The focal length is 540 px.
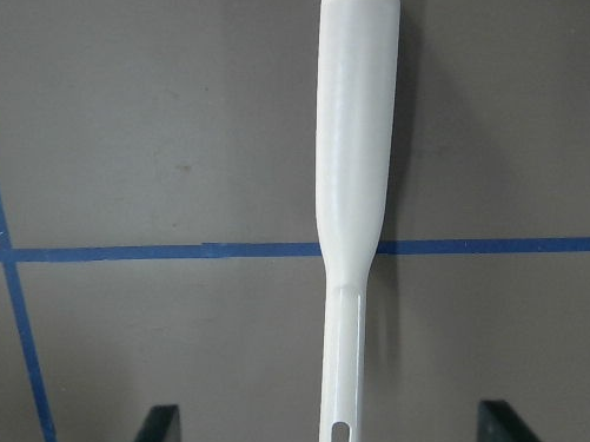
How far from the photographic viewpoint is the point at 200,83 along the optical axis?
0.325 meters

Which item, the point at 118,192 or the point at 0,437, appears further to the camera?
the point at 0,437

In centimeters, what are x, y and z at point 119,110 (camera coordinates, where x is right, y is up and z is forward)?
(-10.8, 6.8, 33.4)

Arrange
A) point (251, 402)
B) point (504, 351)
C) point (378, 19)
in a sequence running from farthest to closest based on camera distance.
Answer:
point (251, 402), point (504, 351), point (378, 19)

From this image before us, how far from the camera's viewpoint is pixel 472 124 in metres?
0.326

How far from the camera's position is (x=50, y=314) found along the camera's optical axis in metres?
0.390

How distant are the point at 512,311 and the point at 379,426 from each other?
0.426 feet

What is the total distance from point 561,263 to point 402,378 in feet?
0.439

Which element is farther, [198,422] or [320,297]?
[198,422]

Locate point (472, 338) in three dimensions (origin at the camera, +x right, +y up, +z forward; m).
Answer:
(0.123, -0.081, 0.377)

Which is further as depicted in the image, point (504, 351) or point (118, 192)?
point (504, 351)

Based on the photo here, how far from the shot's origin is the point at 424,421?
0.403m

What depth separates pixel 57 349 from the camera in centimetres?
39.9

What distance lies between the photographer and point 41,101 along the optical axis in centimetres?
33.5

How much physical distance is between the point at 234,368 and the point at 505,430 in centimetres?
28.7

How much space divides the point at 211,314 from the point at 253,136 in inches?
5.15

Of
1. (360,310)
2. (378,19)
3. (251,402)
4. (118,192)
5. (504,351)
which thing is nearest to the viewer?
(378,19)

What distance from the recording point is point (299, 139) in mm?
334

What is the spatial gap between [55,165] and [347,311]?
0.208 m

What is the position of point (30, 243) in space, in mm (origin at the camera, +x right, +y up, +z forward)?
(-181, -15, 371)

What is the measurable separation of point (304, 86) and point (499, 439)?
0.775ft

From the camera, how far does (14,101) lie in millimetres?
336

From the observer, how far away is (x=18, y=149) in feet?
1.139
